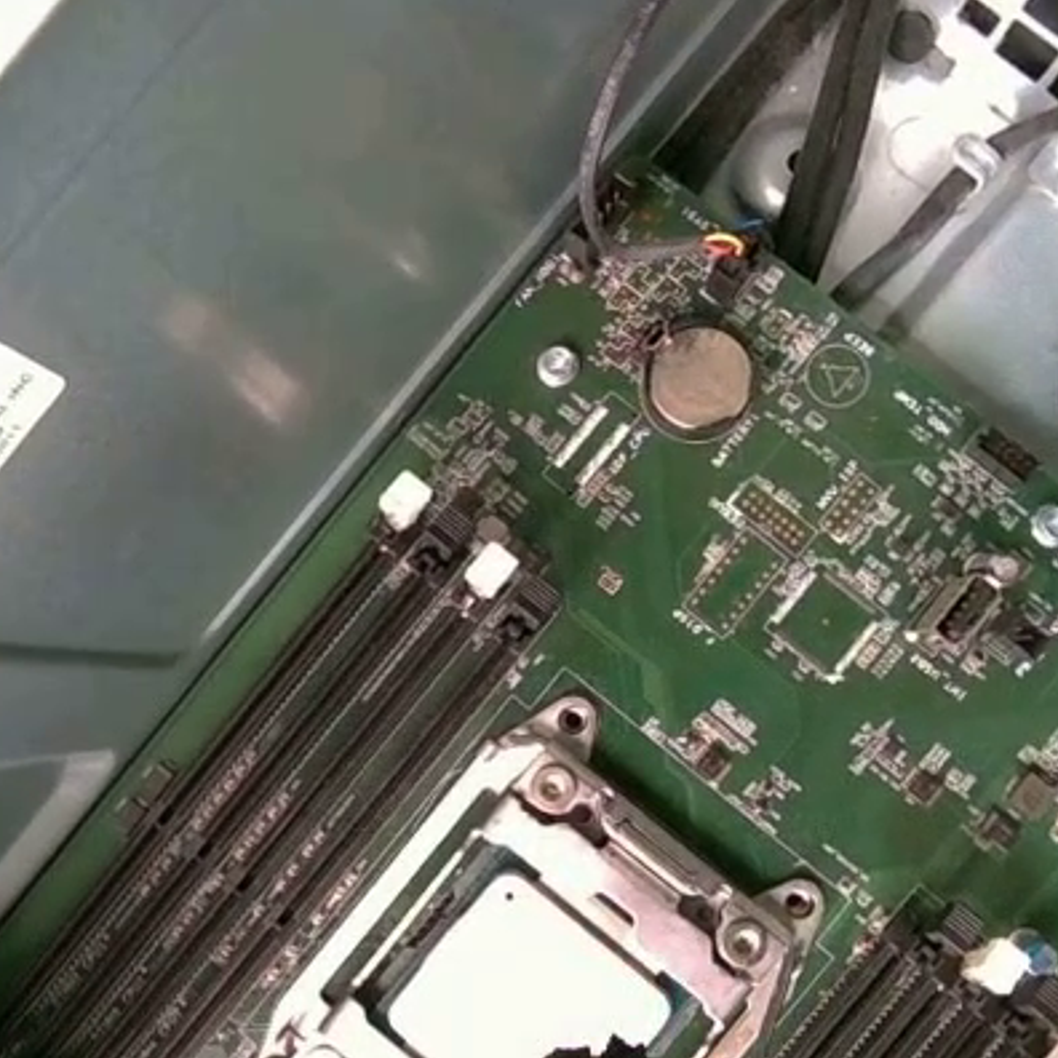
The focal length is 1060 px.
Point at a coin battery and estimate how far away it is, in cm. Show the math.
Pixel: (698, 380)
Opposite edges: (699, 324), (699, 439)
Apparent size = 439 − 324 = 115 px
Actual size ≈ 2.2 cm
Depth = focal length × actual size / apparent size = 1060 × 2.2 / 115 = 20.3 cm
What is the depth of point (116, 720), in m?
0.194
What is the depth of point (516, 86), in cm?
15.2
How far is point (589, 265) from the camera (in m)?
0.208
